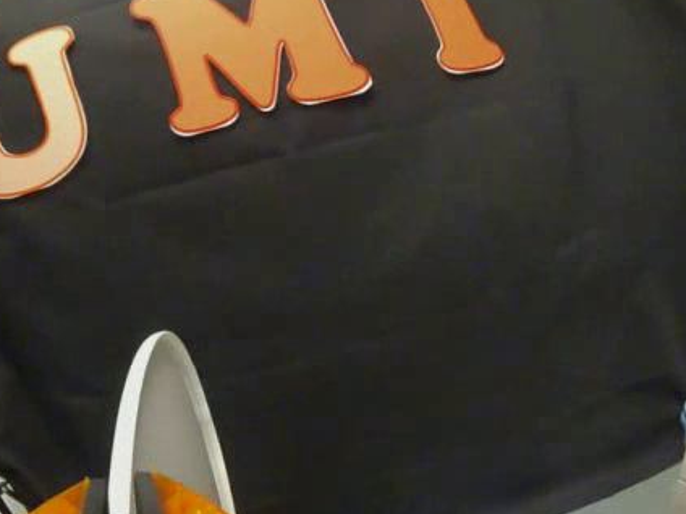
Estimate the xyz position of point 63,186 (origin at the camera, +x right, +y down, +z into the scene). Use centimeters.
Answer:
(-49.7, -15.3, 85.8)

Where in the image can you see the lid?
[167, 419]

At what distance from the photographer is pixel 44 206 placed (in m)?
0.858

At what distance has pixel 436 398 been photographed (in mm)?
1082

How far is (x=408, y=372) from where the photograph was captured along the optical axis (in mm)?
1056

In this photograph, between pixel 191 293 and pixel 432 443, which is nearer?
pixel 191 293

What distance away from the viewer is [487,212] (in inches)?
41.05

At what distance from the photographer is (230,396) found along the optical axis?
99.4cm

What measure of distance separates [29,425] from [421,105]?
116.0 cm

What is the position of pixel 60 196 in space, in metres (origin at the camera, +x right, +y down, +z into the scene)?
(-0.505, -0.133, 0.860)

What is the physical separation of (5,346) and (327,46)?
0.973 m

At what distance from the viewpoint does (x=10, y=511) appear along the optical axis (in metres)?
0.996

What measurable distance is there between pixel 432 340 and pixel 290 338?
29.1cm

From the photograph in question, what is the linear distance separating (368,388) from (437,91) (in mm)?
670

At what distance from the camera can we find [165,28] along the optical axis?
848mm

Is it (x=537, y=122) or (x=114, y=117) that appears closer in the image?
(x=114, y=117)

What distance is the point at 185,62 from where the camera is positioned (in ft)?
2.838
